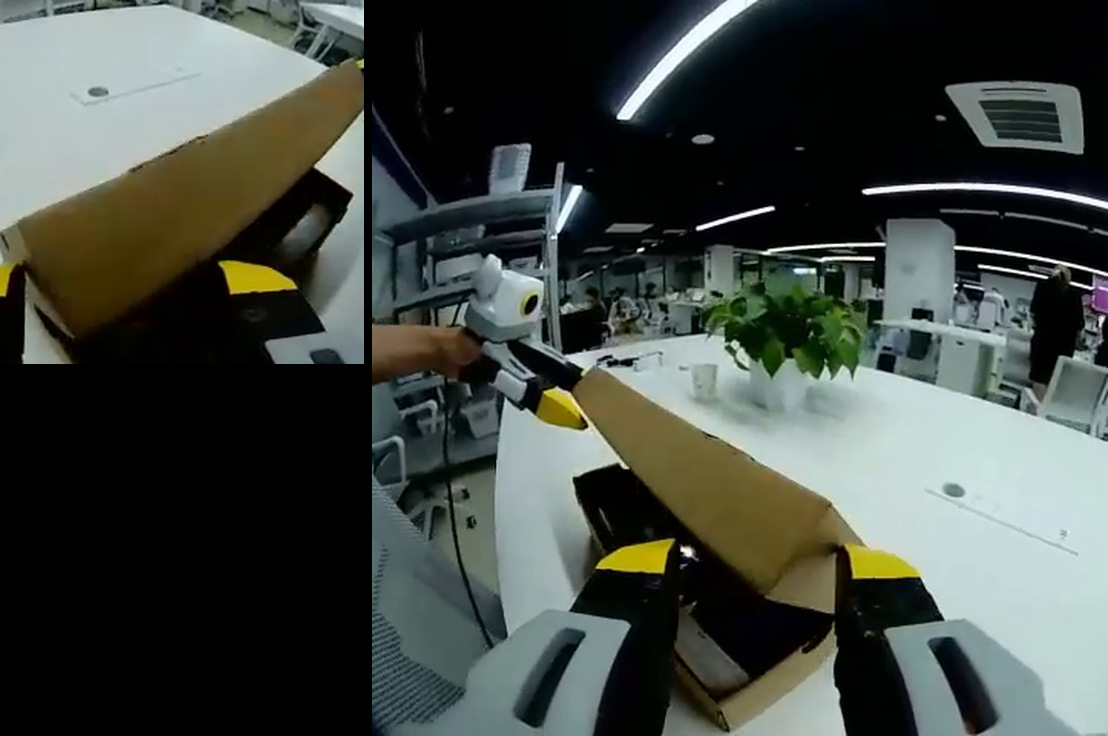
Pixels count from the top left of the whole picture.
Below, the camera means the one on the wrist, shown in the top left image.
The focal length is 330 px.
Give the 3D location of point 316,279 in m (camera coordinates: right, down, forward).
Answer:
(0.154, 0.114, 0.338)

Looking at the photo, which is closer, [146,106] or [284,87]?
[146,106]

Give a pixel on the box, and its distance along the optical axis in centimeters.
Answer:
(158, 354), 25.4 centimeters

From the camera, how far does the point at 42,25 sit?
2.838 feet

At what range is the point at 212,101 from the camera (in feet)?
2.00

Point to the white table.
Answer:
(0, 124)

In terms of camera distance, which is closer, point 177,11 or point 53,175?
point 53,175

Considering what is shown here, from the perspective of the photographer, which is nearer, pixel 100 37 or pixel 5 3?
pixel 100 37

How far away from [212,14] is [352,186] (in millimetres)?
4548

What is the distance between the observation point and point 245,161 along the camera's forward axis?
132 millimetres

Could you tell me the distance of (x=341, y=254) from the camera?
1.207ft

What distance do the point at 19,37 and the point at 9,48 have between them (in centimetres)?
10.0

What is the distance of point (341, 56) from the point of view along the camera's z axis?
7.728 ft

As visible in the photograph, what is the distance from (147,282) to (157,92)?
1.778ft

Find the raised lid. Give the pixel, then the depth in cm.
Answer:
(194, 194), 12.6 cm

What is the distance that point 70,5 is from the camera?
2448mm

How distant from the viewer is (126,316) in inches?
3.90

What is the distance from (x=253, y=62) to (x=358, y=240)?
58.3cm

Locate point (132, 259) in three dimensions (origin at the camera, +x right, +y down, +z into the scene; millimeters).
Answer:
(-16, 27, 111)

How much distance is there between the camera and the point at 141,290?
106mm
